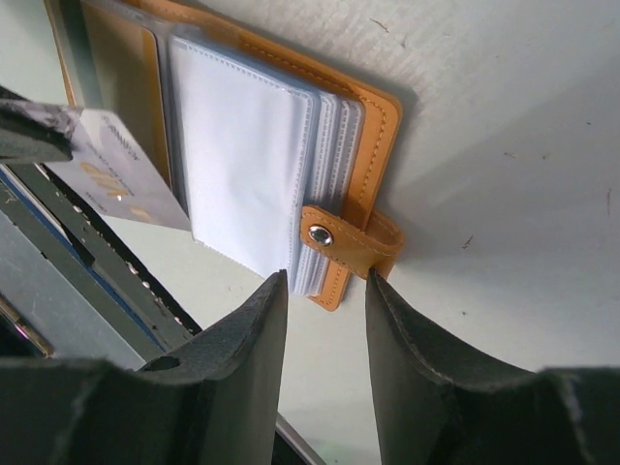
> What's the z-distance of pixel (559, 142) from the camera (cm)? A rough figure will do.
10
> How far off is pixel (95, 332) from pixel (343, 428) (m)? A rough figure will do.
0.29
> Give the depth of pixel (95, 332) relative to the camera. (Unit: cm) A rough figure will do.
43
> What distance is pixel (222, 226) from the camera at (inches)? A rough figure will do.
7
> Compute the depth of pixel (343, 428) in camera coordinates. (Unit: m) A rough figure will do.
0.26
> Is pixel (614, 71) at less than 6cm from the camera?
No.
